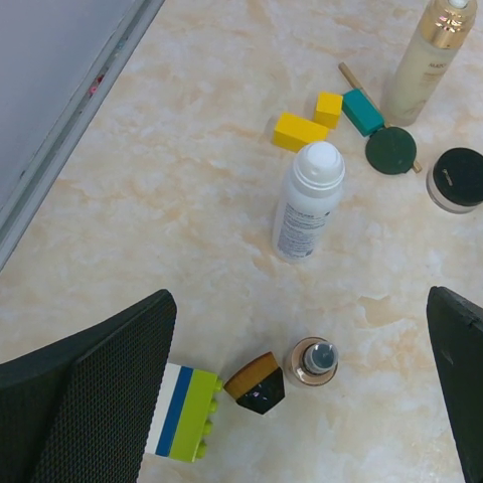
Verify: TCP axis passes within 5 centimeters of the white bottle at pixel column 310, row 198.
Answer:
No
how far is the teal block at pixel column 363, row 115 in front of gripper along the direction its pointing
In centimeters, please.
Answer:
That'd be 31.5 centimeters.
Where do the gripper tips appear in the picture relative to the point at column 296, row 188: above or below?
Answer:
In the picture, the gripper tips are below the point at column 296, row 188.
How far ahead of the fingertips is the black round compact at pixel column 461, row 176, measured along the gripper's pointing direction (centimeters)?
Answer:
Still 24.4 centimeters.
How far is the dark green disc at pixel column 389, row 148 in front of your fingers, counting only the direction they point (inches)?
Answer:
11.2 inches or so.
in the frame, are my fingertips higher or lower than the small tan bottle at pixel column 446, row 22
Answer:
In the frame, the fingertips appear lower than the small tan bottle at pixel column 446, row 22.
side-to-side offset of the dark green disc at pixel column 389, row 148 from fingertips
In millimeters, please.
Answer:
Maybe 91 millimeters right.
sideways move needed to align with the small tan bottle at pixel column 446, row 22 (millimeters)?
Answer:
118 millimeters right, roughly.
